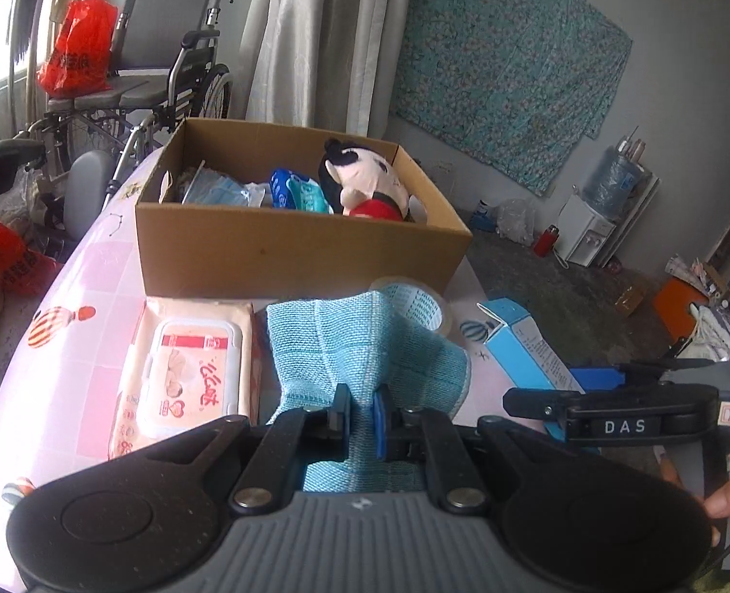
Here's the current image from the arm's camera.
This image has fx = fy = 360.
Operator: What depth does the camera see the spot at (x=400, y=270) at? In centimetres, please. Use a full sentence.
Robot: The spot at (x=400, y=270) is at a depth of 44.1 cm.
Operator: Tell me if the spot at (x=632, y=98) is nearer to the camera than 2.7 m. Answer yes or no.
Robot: yes
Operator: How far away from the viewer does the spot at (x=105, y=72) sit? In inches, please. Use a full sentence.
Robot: From the lens, the spot at (x=105, y=72) is about 29.2 in away.
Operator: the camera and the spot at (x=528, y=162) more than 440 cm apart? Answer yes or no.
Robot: no
